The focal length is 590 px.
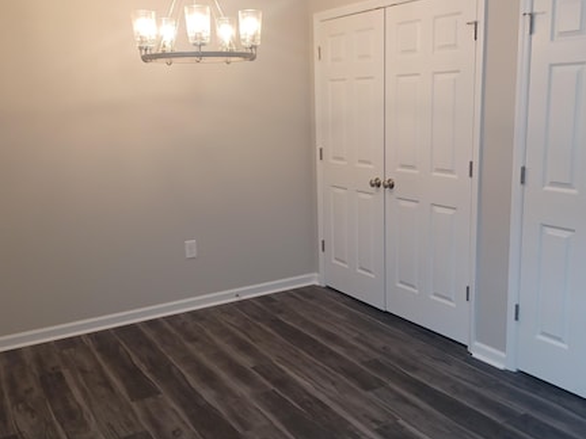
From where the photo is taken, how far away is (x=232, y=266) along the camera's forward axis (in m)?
4.48

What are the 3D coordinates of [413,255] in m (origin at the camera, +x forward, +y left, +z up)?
(3.86, -0.78, -0.23)

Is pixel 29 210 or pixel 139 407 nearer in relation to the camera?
pixel 139 407

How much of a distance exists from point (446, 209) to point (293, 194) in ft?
4.75

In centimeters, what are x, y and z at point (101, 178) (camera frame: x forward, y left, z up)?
(387, 126, 27)

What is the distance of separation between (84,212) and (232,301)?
4.23 ft

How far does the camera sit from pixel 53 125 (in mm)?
3678

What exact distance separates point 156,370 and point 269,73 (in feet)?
7.45

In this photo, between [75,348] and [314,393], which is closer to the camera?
[314,393]

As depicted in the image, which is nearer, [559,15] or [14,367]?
[559,15]

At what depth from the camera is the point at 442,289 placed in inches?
144

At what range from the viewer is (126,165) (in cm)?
395

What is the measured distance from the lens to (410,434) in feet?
8.86

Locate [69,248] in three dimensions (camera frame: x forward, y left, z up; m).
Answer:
(3.84, 1.46, -0.19)

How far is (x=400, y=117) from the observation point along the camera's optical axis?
3748 mm

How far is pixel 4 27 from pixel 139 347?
2.09 metres

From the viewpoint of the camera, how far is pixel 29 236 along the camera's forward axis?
12.1 feet

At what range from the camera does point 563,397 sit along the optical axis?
2.97 meters

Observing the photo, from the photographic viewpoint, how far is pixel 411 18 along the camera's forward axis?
355 centimetres

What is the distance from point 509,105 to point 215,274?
2408 millimetres

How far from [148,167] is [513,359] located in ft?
8.50
